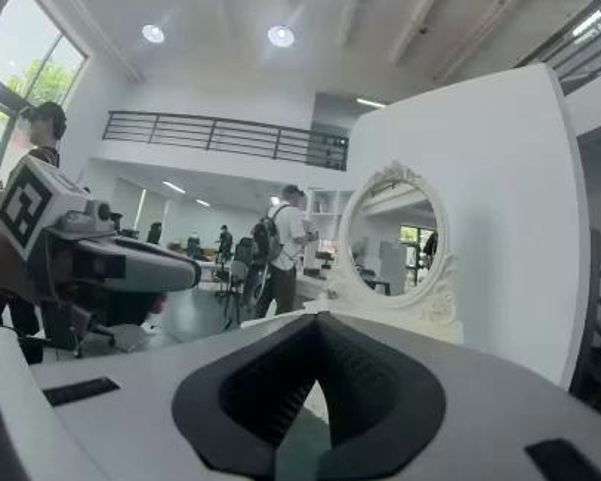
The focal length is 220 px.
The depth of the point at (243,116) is 146 in.
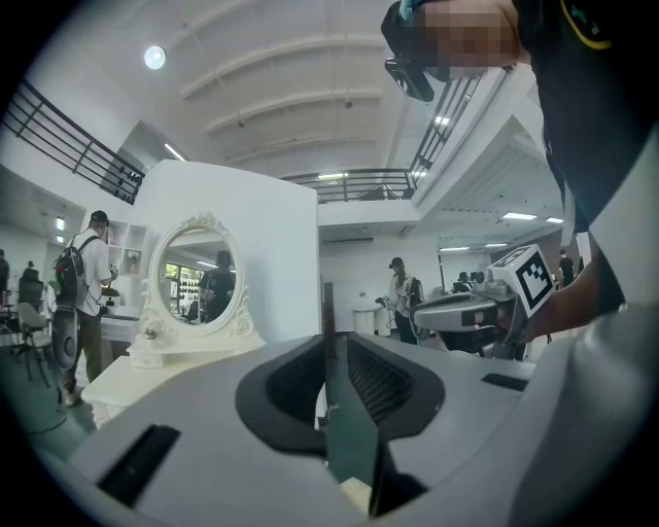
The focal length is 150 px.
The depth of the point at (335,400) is 53 in.
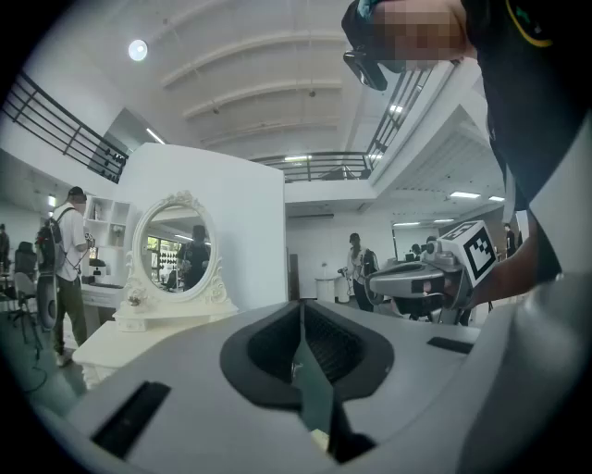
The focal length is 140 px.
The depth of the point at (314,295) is 145 in.
